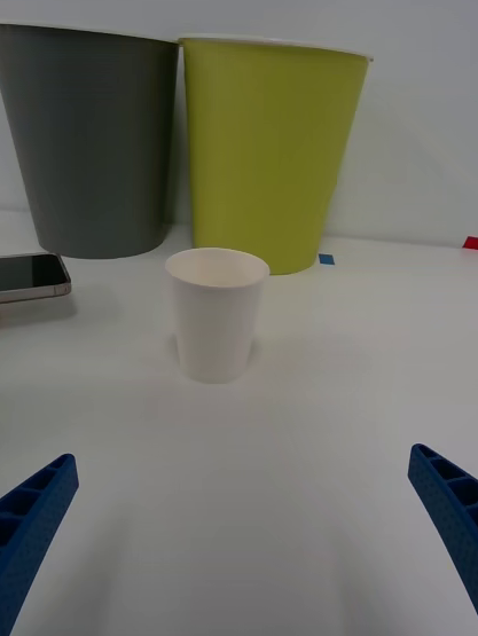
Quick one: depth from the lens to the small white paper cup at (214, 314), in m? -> 0.292 meters
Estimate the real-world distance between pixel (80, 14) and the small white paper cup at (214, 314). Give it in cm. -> 49.1 centimeters
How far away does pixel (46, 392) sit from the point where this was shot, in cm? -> 31.0 centimeters
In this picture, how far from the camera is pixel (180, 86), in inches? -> 22.6 inches
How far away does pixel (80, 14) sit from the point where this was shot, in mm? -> 560 millimeters
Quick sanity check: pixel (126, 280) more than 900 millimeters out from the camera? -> no
